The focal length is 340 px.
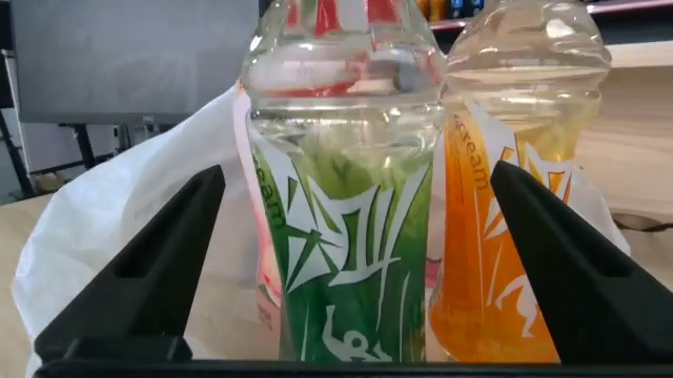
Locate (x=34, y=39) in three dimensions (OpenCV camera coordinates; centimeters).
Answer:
(-48.3, -23.3, 54.5)

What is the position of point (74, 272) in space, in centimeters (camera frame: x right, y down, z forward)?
(-11.7, 3.8, 15.1)

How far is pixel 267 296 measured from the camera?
0.622 ft

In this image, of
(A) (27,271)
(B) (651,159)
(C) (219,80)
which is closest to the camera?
(A) (27,271)

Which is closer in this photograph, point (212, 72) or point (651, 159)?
point (651, 159)

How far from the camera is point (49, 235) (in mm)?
152

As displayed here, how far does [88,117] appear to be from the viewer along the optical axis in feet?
1.799

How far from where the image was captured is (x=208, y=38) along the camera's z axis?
1.557 ft

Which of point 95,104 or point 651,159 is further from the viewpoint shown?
point 95,104

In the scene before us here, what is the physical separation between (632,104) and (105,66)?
2.283 feet

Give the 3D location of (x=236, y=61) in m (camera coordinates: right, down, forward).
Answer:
(-0.137, -0.168, 0.464)

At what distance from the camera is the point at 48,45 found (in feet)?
1.786

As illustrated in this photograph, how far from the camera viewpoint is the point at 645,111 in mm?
361

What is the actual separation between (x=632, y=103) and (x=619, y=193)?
10.0 cm

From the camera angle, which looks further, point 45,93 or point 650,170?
point 45,93

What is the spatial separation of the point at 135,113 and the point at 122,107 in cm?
2.6

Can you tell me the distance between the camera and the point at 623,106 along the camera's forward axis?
0.368m

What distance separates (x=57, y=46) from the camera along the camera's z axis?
54.2cm

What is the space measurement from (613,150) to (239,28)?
0.477m

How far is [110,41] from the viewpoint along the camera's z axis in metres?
0.521

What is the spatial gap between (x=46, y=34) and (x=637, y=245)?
0.819 meters

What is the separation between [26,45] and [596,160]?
2.732ft

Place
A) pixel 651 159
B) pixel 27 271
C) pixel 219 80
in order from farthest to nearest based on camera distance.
pixel 219 80 → pixel 651 159 → pixel 27 271
